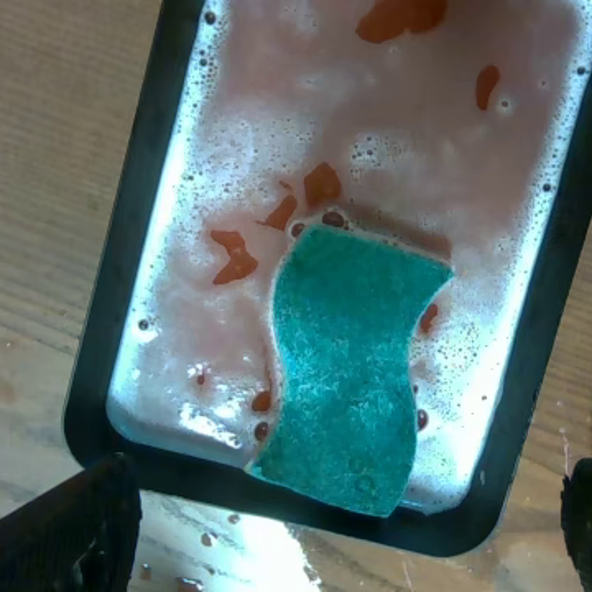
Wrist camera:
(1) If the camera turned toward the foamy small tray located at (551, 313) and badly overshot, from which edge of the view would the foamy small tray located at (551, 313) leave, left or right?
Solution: Left.
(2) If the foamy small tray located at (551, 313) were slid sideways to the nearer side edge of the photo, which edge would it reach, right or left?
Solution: Right.
